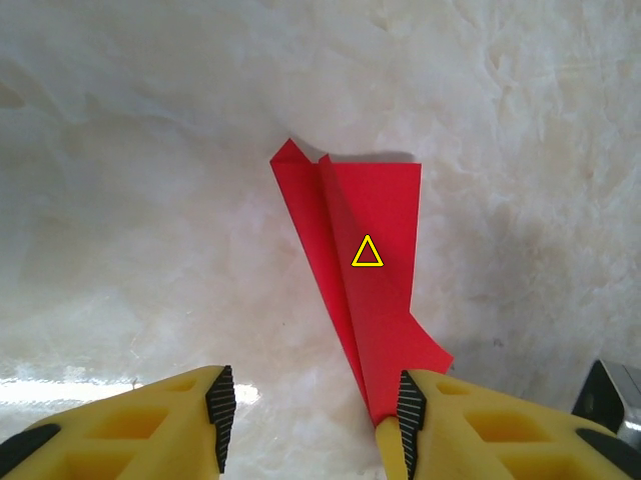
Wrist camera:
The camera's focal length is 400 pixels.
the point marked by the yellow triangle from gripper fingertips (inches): 4
